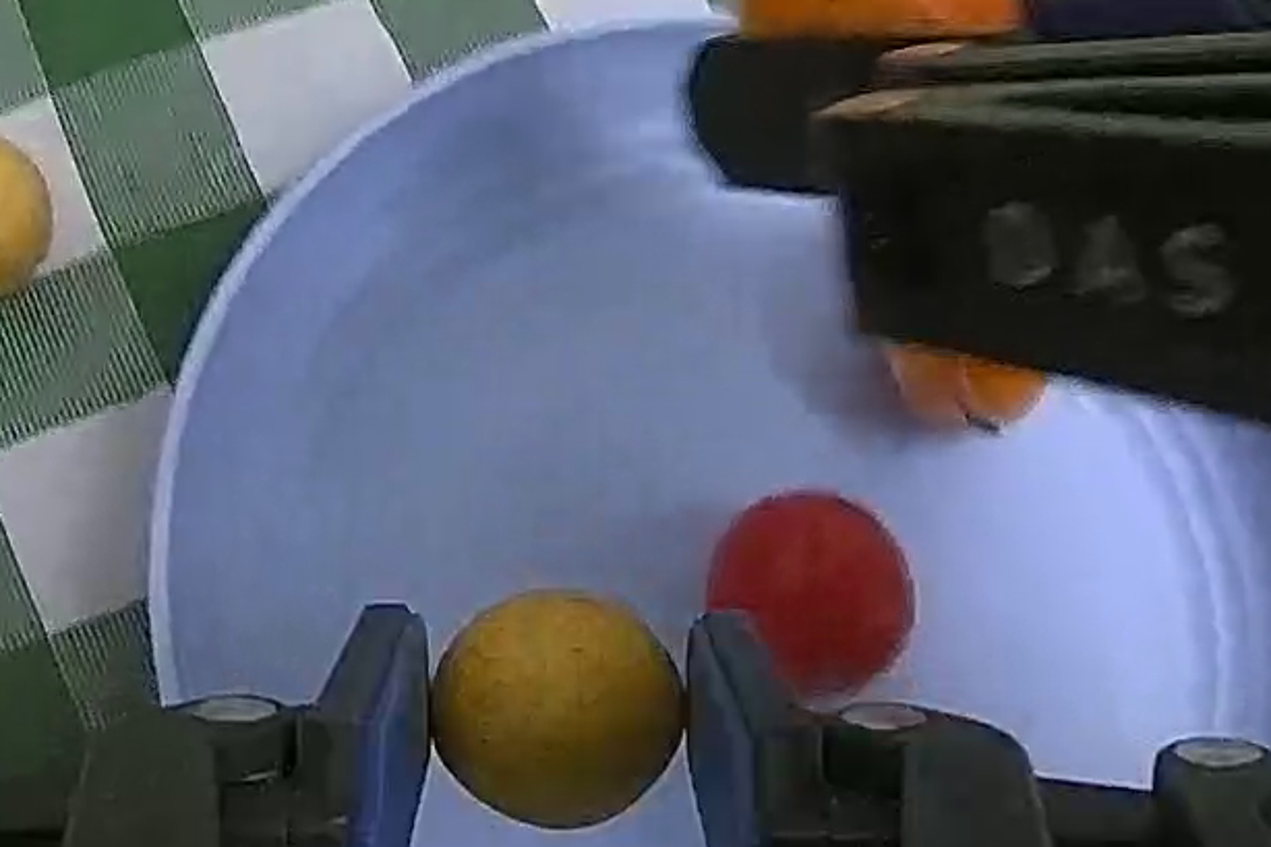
[request] To pick up the small yellow-brown round fruit at (555, 688), how wide is it across?
[reply] 2.3 cm
[request] Tell me the distance from the viewpoint to the small yellow-brown round fruit at (555, 688).
1: 7.6 cm
2: 13.6 cm
3: 4.3 cm
4: 24.2 cm
[reply] 2: 13.6 cm
[request] What depth does the camera see the red tomato at (808, 568) at?
1: 22.2 cm
2: 13.5 cm
[reply] 1: 22.2 cm
